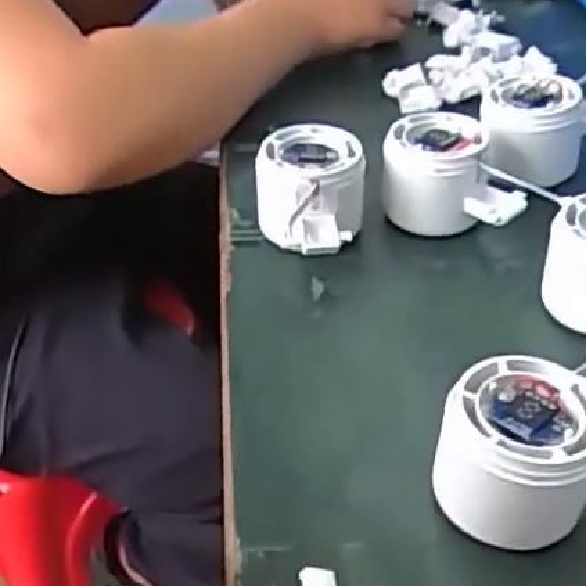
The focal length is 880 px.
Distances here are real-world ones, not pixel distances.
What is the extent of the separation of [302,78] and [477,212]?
258 mm

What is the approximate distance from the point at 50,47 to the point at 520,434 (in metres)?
0.348

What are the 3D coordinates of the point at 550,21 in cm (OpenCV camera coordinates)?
(22.1, -23.2, 76.1)

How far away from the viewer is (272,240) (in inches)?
19.57

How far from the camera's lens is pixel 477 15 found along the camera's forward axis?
0.718 meters

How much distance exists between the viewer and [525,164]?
507mm

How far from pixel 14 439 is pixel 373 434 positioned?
0.327 metres

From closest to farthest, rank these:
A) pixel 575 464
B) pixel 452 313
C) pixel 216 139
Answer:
pixel 575 464 < pixel 452 313 < pixel 216 139

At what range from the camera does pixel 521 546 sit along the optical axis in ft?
1.087

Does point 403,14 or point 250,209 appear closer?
point 250,209

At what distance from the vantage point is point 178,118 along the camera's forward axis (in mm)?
539

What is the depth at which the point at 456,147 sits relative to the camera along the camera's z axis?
1.572 ft

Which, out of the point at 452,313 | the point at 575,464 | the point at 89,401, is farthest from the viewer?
the point at 89,401

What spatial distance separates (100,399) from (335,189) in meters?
0.297

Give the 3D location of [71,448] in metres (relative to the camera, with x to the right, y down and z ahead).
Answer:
(-0.170, 0.119, 0.670)

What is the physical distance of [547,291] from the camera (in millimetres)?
437

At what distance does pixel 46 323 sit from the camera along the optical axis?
27.85 inches

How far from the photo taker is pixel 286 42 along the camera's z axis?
68.7 centimetres

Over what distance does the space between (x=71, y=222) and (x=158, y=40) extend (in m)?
0.241

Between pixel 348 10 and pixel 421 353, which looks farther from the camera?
pixel 348 10

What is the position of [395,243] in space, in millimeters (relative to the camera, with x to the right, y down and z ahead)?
(58, -28, 497)

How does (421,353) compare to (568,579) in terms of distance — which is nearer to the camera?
(568,579)

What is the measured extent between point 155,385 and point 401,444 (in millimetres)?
218
